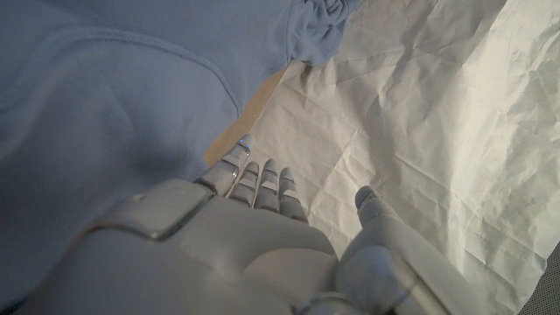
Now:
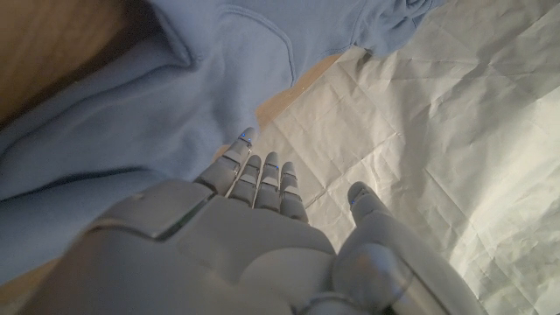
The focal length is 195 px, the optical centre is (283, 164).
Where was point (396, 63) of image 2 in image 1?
[336, 67]
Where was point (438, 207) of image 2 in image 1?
[420, 188]
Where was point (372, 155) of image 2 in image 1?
[342, 159]
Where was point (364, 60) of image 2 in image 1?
[306, 73]
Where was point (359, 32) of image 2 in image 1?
[292, 45]
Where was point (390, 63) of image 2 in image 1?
[330, 69]
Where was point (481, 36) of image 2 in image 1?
[398, 26]
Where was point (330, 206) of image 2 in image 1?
[318, 225]
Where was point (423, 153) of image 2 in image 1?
[387, 142]
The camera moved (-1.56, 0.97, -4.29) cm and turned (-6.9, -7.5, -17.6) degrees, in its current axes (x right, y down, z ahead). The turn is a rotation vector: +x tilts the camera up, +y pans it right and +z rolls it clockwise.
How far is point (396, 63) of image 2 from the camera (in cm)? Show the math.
Same point in image 1: (336, 67)
Lens distortion: small, but non-square pixels can throw off triangulation
Estimated depth ~ 52.5 cm
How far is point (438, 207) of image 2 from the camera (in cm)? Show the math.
Same point in image 1: (420, 188)
Lens distortion: small
With the camera's turn undone = (420, 188) rotated by (6.9, 7.5, 17.6) degrees = (446, 214)
Shift in x = 446 - 438 = 8 px, too small to triangulate
Estimated depth ~ 50.0 cm
